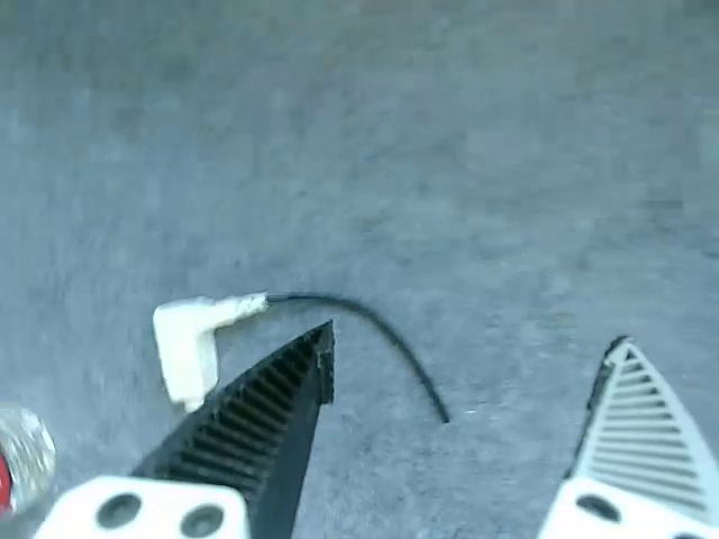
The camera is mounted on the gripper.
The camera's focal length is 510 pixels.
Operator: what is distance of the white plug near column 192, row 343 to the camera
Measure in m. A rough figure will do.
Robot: 0.27
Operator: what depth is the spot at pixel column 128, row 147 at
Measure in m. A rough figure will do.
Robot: 0.29
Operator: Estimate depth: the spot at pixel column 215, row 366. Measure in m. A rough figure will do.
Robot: 0.29
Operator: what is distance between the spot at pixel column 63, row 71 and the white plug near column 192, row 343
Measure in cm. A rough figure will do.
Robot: 18
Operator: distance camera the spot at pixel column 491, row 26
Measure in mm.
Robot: 244
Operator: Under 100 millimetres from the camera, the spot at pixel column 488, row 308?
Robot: Nope
